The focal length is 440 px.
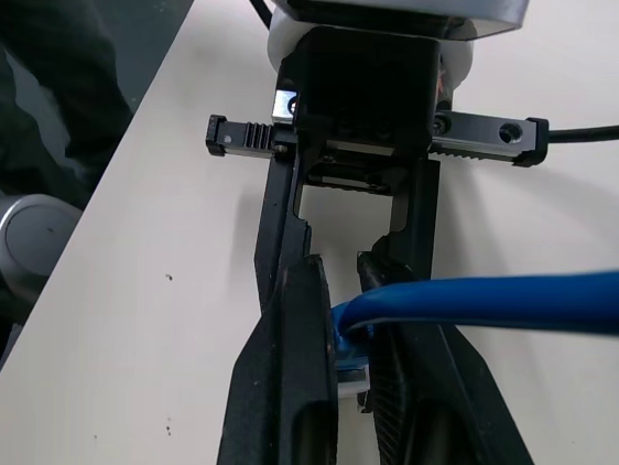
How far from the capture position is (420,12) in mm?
66

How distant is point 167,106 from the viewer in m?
0.225

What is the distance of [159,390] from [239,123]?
9.4cm

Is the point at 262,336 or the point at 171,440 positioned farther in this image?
the point at 171,440

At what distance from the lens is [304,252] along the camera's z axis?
0.122m

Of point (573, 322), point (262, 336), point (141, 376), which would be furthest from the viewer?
point (141, 376)

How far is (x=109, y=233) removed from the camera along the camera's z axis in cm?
18.1

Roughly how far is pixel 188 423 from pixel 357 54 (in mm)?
123

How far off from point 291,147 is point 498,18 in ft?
0.225

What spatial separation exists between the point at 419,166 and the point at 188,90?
15.7 cm

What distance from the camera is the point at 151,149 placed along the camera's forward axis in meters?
0.208

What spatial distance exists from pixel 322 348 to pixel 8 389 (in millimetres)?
138

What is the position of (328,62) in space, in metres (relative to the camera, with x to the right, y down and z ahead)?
(0.005, -0.044, 0.111)

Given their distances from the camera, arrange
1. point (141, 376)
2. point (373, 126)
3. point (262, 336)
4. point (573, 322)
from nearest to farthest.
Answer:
1. point (573, 322)
2. point (262, 336)
3. point (373, 126)
4. point (141, 376)

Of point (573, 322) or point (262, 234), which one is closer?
point (573, 322)

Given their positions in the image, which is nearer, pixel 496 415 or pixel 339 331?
pixel 496 415

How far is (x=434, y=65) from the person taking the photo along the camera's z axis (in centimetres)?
11.0

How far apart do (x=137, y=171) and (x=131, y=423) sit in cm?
11.2

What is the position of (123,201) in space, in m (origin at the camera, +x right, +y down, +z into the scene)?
(-0.083, -0.014, 0.190)

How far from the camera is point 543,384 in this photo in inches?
5.67

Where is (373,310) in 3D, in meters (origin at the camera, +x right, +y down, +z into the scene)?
(0.010, 0.013, 0.071)

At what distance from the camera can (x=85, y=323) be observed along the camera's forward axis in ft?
0.521

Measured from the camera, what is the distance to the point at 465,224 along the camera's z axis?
183mm
